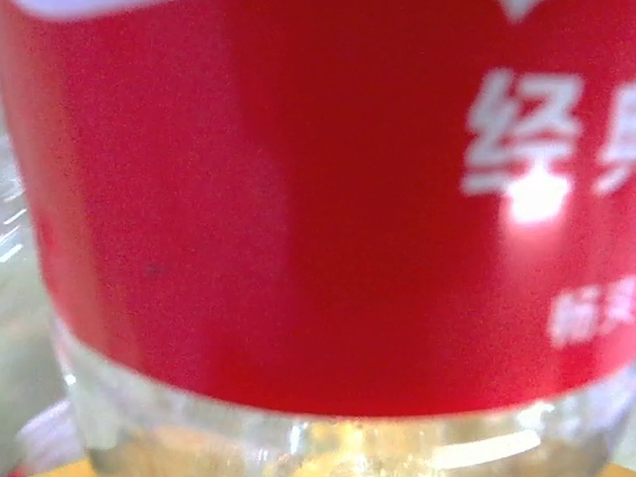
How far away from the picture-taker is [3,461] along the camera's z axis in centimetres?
22.7

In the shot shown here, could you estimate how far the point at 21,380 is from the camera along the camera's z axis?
23.6 cm

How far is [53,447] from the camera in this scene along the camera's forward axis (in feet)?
0.768

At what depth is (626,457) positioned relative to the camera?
13.90 inches

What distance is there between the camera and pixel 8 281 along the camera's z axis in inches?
9.59

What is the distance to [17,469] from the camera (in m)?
0.227
